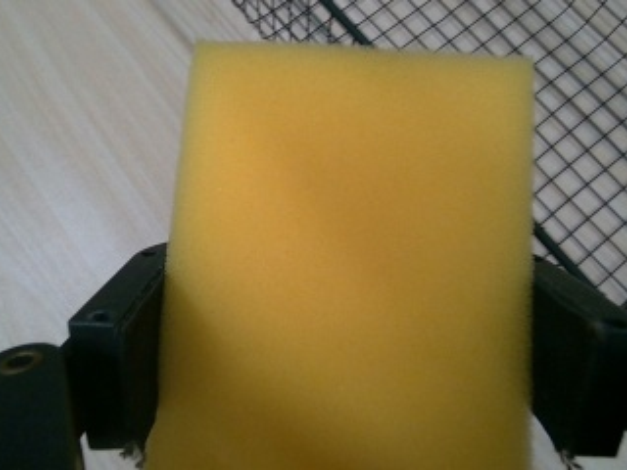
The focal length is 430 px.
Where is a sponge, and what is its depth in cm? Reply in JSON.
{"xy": [347, 263], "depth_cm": 7.4}
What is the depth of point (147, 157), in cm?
22.2
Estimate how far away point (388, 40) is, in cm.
23.1
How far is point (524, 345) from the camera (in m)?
0.08
